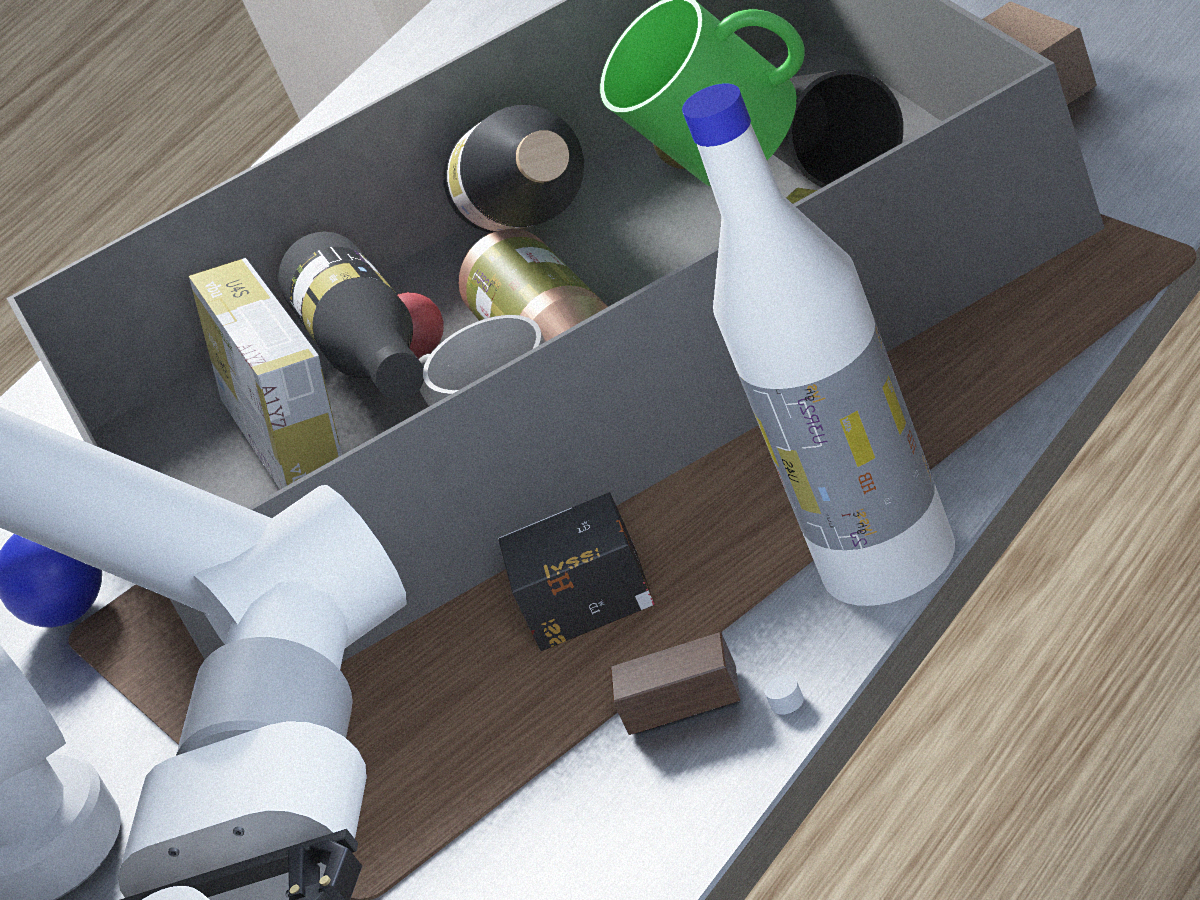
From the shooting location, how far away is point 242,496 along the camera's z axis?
1.838m

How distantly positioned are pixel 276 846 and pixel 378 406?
65.1cm

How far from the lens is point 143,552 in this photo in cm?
138.3

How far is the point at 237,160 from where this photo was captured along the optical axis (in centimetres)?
447.9

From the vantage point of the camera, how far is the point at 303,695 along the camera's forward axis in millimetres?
1302

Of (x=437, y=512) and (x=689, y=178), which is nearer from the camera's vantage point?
(x=437, y=512)

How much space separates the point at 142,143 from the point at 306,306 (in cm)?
292.1

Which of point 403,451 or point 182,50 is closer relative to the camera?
point 403,451

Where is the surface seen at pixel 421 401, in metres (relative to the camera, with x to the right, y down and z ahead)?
(-0.116, -0.032, 1.852)

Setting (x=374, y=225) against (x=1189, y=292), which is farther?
(x=374, y=225)

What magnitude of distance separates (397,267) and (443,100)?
0.406 ft

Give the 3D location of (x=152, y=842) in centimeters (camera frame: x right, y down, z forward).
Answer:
(-19.7, 17.3, 125.4)

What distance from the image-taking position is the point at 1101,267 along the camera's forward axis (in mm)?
1704

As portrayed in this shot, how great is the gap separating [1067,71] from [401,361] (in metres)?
0.492

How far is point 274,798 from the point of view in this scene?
1.238m

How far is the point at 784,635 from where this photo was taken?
5.045 feet

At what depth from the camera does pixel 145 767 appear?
1649 millimetres
